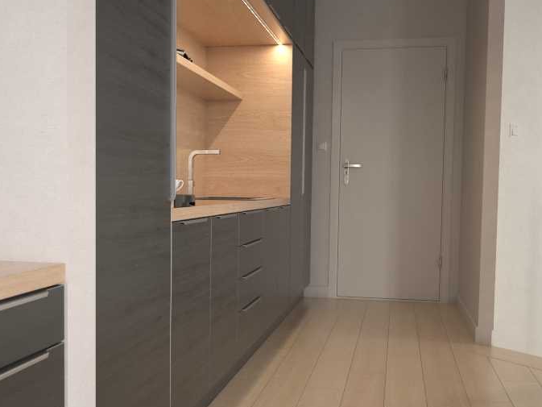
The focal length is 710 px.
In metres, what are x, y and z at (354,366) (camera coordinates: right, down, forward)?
(0.43, 0.84, 3.71)

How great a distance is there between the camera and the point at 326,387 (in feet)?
10.8

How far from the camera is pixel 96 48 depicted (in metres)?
1.69

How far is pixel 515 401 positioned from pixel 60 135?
2.44 m

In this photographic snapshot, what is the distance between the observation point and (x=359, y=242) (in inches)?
236

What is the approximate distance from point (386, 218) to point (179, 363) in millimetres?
3801

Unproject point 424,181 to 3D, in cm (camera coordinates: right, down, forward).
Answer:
(124, -17, 589)

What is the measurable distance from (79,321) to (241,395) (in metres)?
1.66

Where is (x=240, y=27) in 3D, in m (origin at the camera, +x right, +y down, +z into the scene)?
(-0.19, -1.05, 4.33)

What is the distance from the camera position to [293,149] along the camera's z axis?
4.95 metres

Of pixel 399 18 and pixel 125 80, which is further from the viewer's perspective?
pixel 399 18

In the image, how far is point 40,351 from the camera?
4.73 feet

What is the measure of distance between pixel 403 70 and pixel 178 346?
13.4 ft

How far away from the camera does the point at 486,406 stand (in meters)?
3.07

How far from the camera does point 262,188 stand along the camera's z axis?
487cm

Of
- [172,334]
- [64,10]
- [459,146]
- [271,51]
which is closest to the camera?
[64,10]

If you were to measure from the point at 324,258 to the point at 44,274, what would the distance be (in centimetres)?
470

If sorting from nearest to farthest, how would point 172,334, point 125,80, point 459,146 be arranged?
point 125,80 < point 172,334 < point 459,146

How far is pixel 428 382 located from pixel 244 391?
90 cm

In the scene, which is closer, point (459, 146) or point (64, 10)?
point (64, 10)

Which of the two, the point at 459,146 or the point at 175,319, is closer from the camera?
the point at 175,319

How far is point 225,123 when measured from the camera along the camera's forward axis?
4909 millimetres

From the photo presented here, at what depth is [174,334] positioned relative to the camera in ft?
7.64
